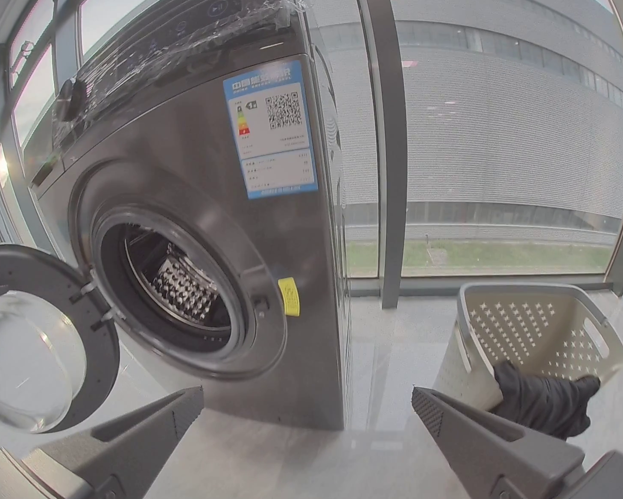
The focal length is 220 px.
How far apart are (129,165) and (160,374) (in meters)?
0.57

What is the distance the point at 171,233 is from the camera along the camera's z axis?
24.9 centimetres

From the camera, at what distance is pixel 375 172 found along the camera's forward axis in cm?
77.4

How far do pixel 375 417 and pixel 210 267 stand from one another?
1.903ft

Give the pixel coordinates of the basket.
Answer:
(541, 326)

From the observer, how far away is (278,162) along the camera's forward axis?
0.620 ft

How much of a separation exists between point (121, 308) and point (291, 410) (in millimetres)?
443

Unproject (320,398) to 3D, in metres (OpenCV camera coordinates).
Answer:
(0.020, 0.290, 0.375)

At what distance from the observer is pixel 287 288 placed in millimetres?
253

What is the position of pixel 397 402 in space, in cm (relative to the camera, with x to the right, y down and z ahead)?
(25.4, 43.0, 52.3)

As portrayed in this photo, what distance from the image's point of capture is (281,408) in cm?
42.5

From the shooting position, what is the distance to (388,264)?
794 millimetres

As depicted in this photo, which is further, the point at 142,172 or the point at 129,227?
the point at 129,227

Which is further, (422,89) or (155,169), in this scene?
(422,89)

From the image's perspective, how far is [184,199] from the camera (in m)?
0.22

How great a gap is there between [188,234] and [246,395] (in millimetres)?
389

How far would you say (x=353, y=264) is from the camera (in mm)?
969

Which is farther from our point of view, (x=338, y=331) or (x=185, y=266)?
(x=185, y=266)
